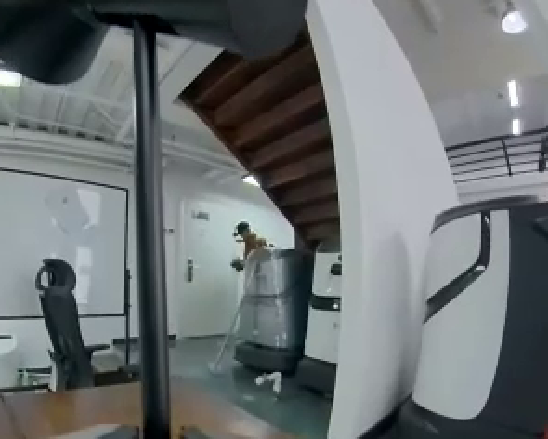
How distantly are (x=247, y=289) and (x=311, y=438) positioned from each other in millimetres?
1525

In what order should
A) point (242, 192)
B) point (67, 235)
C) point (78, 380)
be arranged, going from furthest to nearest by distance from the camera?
point (242, 192), point (67, 235), point (78, 380)

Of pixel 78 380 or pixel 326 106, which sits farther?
pixel 326 106

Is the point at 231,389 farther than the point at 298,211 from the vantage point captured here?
No

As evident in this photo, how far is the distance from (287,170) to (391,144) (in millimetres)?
1450

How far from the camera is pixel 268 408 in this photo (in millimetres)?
1532

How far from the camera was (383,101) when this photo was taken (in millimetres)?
1739

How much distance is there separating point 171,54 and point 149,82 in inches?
90.53

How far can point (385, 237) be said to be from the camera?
1.321 m

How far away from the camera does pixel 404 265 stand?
149.8 cm

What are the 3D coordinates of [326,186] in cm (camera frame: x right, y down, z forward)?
(50.9, -31.8, 297.1)

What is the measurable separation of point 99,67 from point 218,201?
2.609 metres

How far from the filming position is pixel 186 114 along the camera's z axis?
2.654 m

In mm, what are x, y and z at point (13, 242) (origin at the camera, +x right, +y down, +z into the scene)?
(-1418, 54, 1118)

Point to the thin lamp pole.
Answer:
(151,281)

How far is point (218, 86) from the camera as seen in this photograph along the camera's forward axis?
2414mm

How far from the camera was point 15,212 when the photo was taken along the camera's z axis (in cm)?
116.0

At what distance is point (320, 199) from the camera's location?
3.122 metres
